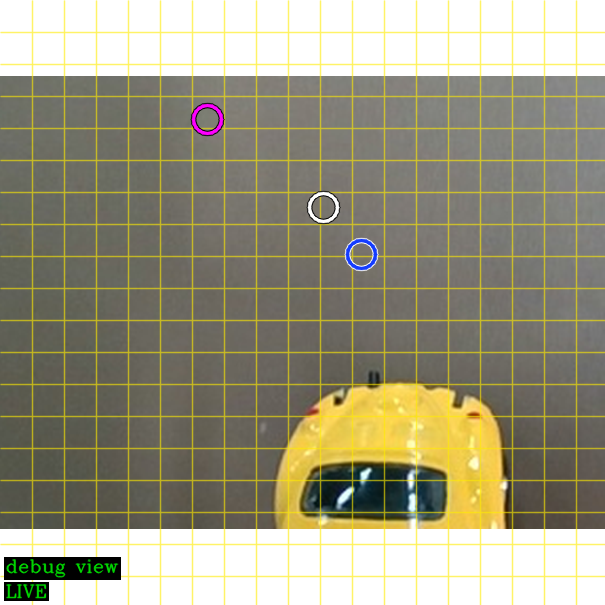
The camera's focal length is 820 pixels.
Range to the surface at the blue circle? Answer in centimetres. 17.8cm.
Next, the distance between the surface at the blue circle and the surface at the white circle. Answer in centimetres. 1.3cm.
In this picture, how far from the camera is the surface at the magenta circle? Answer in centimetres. 19.5cm.
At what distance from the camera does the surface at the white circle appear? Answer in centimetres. 18.2cm.
